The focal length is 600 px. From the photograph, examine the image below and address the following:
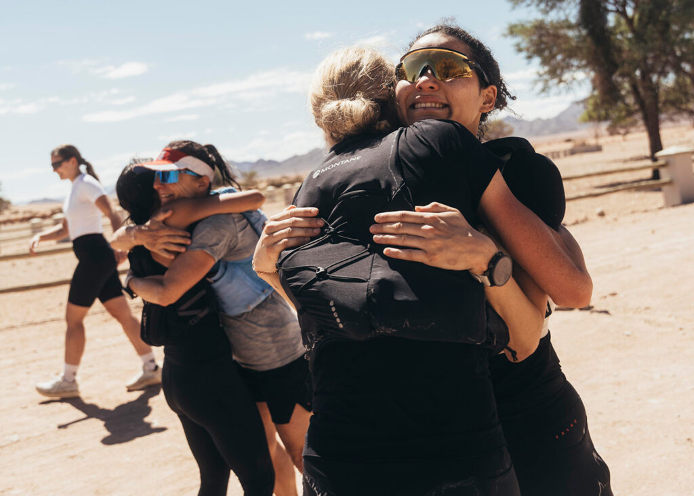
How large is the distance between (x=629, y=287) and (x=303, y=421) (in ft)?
15.7

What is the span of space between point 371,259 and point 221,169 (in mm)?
1830

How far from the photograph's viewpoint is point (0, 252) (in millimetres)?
19938

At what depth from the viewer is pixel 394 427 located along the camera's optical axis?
1278 millimetres

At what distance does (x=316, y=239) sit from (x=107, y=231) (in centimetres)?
2215

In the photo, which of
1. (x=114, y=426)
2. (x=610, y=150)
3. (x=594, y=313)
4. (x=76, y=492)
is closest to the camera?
(x=76, y=492)

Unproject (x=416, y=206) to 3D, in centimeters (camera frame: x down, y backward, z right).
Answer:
(-9, -133, 15)

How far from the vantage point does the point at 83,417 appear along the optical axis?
16.2ft

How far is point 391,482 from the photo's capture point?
4.14ft

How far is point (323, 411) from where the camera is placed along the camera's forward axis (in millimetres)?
1365

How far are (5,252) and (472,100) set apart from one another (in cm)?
2171

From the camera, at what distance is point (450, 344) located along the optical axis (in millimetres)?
1298

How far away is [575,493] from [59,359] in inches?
248

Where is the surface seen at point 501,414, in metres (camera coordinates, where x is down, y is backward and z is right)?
(0.46, -1.64, 0.43)

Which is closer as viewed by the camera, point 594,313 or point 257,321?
point 257,321

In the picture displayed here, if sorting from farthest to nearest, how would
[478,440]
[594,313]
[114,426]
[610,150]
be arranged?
[610,150], [594,313], [114,426], [478,440]

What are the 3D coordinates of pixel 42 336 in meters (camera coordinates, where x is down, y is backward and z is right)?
(1.15, -7.81, -3.98)

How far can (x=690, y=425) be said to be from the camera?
11.3 ft

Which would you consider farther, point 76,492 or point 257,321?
point 76,492

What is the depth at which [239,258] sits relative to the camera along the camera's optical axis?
2.68 metres

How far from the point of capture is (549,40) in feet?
66.3

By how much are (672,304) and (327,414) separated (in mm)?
5208
